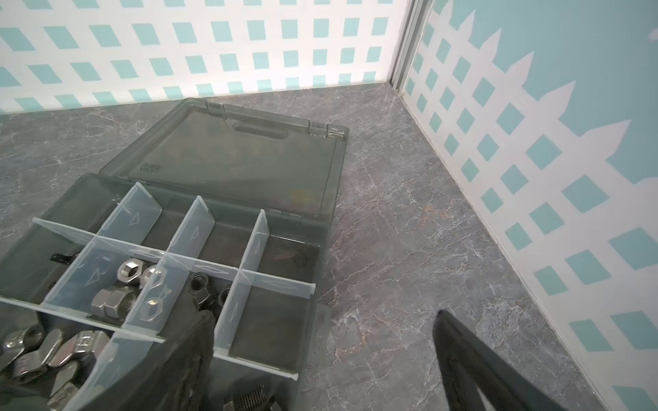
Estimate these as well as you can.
excess range of the point at (429, 207) relative to the point at (303, 329) ... 9.7 cm
closer to camera (the organizer box at (322, 245) vs the point at (74, 98)) ... The organizer box at (322, 245)
the point at (325, 261) distance to camera ... 27.1 cm
depth to the point at (551, 288) ... 29.5 cm
camera-to-point at (575, 46) distance ... 23.7 cm
camera range to the point at (514, 387) ... 5.9 cm
real distance the organizer box at (322, 245) to the point at (575, 46) ... 32.8 cm
